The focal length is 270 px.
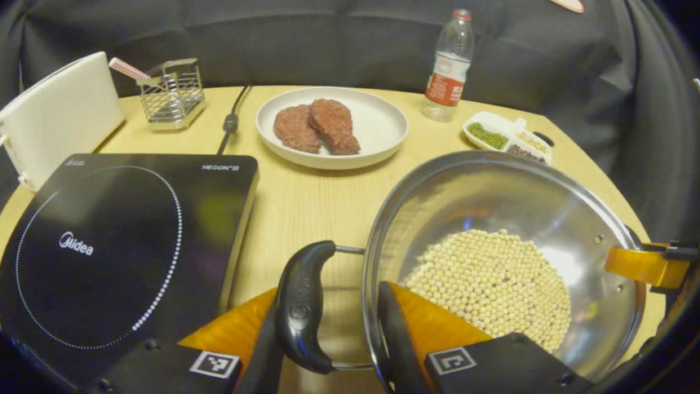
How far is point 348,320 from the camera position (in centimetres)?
18.4

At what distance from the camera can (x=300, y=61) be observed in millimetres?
442

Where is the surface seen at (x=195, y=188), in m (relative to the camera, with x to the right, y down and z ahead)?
(-0.126, -0.006, 0.187)

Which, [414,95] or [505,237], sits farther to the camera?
[414,95]

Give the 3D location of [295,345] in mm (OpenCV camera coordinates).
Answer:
(-22, 76, 97)

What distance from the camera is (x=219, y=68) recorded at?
423mm

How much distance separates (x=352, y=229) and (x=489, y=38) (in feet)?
1.77

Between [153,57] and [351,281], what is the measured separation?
603 mm

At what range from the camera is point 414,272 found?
205mm

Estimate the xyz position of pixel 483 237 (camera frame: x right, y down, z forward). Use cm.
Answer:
(13.4, 4.8, 23.5)

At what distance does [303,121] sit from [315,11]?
0.27 metres

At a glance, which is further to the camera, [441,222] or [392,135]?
[392,135]

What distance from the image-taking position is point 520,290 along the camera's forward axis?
0.19m

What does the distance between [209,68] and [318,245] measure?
0.50 meters

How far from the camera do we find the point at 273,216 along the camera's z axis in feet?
0.80

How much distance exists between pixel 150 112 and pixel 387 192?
385 mm

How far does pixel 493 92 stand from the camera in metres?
0.50

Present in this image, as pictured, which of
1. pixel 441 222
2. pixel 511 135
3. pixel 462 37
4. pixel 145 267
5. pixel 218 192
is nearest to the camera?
pixel 145 267

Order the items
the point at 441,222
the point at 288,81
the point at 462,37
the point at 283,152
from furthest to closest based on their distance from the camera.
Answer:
1. the point at 288,81
2. the point at 462,37
3. the point at 283,152
4. the point at 441,222

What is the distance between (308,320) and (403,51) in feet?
1.74

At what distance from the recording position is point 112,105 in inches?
11.12

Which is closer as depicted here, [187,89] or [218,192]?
[218,192]

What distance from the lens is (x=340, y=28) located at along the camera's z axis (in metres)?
0.40
